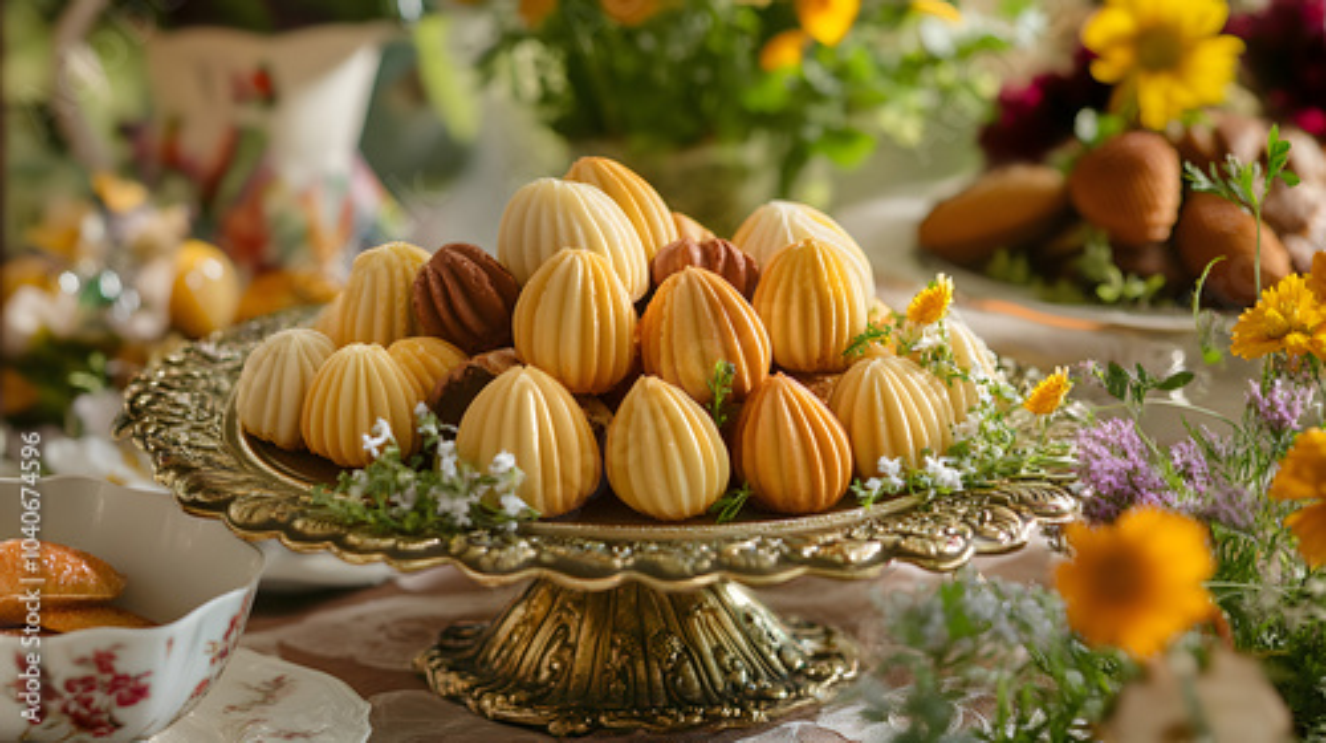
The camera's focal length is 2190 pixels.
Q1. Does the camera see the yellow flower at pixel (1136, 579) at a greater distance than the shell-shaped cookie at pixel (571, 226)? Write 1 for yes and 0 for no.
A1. 0

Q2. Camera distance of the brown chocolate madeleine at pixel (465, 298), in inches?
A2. approximately 31 inches

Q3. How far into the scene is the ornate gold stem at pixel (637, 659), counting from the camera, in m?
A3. approximately 0.82 meters

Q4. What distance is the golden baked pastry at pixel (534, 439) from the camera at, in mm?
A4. approximately 732 millimeters

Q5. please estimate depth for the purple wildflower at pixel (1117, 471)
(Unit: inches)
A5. approximately 29 inches

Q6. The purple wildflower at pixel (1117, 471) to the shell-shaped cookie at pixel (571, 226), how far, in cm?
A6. approximately 21 centimeters

